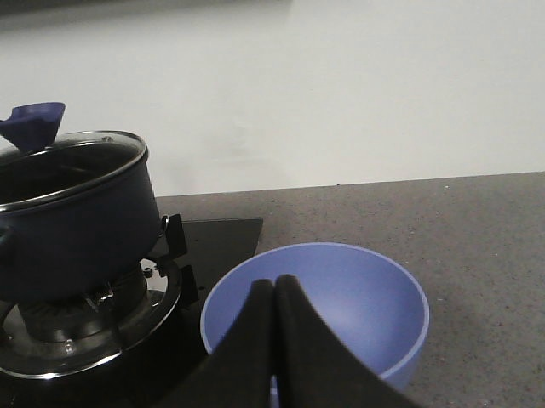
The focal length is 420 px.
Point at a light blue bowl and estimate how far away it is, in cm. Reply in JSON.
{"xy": [341, 297], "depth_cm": 34.8}
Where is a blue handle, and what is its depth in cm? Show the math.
Position in the image: (33, 121)
Edges: (32, 104), (32, 152)
Size in pixels = 152 - 104 = 48 px
True size ≈ 4.2 cm
Distance from the camera = focal length · true size / size in pixels = 420 · 4.2 / 48 = 36.8 cm
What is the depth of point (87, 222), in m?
0.304
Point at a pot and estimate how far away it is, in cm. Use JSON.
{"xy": [72, 224], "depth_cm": 29.7}
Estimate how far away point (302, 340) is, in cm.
8.1
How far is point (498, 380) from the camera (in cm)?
29.5
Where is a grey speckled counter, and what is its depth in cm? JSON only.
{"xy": [443, 221], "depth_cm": 50.4}
